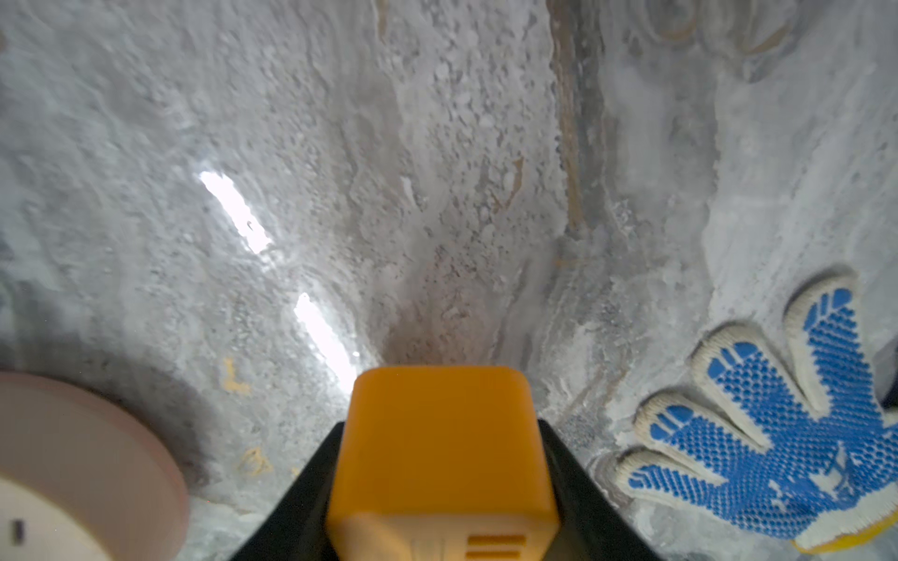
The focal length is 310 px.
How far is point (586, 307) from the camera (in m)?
0.114
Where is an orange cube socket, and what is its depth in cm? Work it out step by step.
Position in the image: (441, 492)
Endpoints: (337, 463), (546, 463)
Apparent span = 546 - 337 = 209 px
True span ≈ 4.6 cm
Distance from the camera = focal length × true span / apparent span = 310 × 4.6 / 209 = 6.8 cm
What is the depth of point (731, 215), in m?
0.106
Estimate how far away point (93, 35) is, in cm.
6.8
